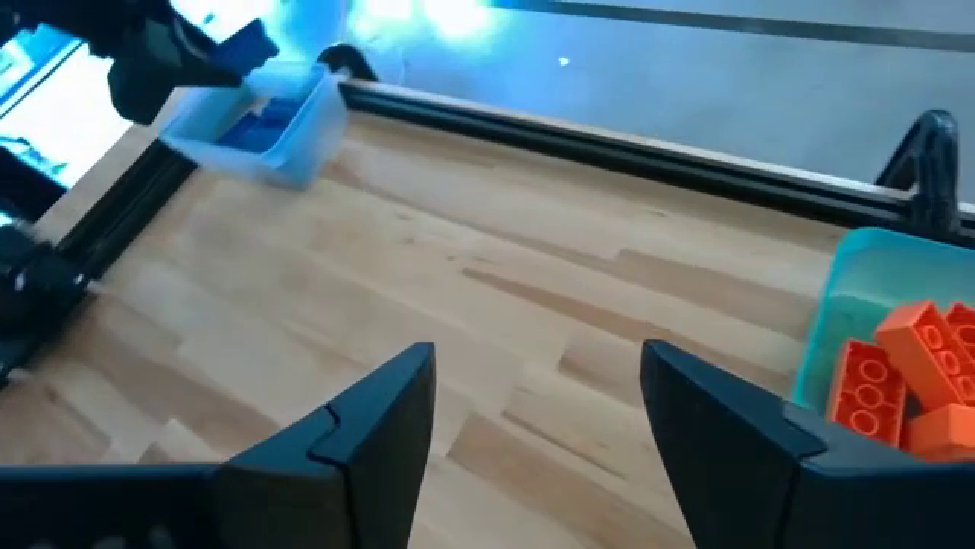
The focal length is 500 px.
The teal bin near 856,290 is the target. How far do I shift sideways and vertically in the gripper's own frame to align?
23.5 cm to the right, then 7.1 cm down
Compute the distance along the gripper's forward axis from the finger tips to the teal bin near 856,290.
21.5 cm
